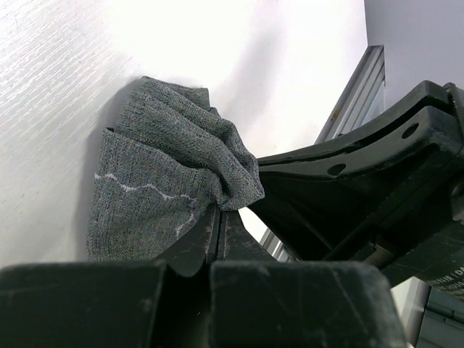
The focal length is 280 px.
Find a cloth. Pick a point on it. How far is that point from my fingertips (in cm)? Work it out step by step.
Where the fingertips would meet: at (222, 209), depth ≈ 14.9 cm
Cloth: at (172, 159), depth ≈ 13.5 cm
Ahead = object depth - fingertip depth = 13.5 - 14.9 = -1.4 cm
Right of the fingertips ≈ -2.3 cm
Down from the fingertips ≈ -2.5 cm
Total distance = √(ahead² + right² + down²) = √((-1.4)² + (-2.3)² + (-2.5)²) = 3.7 cm
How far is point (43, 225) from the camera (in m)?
0.137
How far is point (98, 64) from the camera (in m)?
0.142
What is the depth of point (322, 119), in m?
0.367
